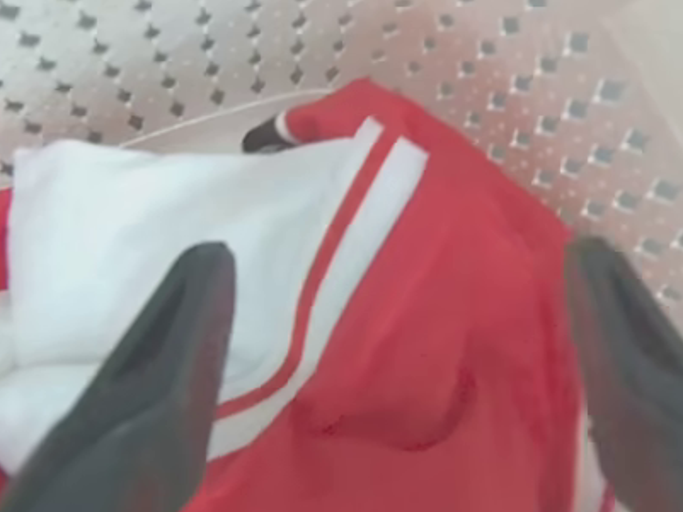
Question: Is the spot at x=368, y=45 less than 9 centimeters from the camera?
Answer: Nope.

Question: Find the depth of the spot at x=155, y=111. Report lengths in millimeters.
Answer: 227

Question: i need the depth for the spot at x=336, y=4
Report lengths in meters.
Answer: 0.203

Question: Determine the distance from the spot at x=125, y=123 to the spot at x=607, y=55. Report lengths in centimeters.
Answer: 12.4

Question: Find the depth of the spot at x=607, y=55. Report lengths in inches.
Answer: 7.9

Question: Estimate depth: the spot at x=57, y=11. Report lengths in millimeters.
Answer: 175

